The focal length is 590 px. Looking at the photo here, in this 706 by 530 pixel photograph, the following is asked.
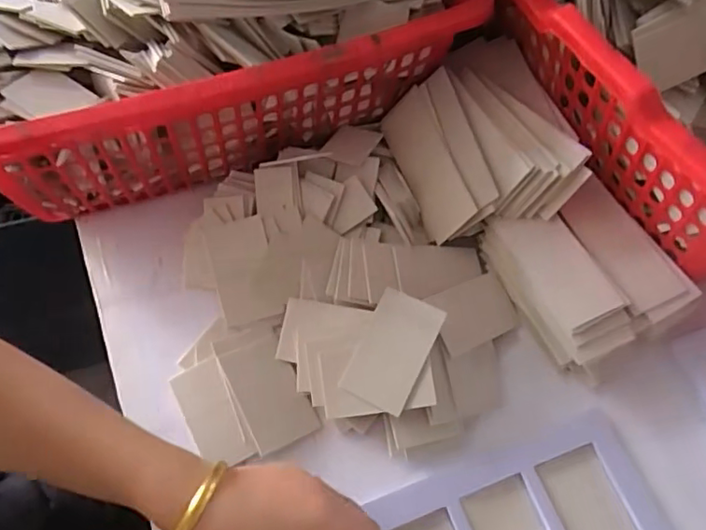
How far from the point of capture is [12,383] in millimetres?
342

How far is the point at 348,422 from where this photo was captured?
0.47 meters

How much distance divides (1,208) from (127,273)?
34.9 cm

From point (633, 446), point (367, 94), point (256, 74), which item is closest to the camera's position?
point (256, 74)

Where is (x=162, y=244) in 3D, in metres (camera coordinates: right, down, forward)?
(-0.179, -0.020, 0.553)

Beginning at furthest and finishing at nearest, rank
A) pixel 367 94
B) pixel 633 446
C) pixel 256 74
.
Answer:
1. pixel 367 94
2. pixel 633 446
3. pixel 256 74

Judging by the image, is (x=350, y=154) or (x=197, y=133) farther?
(x=350, y=154)

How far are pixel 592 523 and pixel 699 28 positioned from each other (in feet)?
1.36

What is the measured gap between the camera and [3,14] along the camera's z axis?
45.5cm

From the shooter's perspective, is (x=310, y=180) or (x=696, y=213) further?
(x=310, y=180)

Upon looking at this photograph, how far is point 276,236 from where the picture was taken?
515 mm

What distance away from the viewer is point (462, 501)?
446mm

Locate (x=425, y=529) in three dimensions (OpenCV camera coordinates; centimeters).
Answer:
(5.4, 19.9, 44.0)

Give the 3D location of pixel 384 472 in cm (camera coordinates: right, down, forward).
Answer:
(2.4, 16.1, 45.5)

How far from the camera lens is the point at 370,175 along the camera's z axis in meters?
0.53

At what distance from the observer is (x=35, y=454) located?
0.34 m

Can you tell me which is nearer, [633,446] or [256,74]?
[256,74]

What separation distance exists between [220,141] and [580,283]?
32.7 cm

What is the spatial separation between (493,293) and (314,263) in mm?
163

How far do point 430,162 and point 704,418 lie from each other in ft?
1.05

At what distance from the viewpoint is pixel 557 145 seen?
1.614 feet

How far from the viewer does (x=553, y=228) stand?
50.1 centimetres

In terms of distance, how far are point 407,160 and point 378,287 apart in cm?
15.0
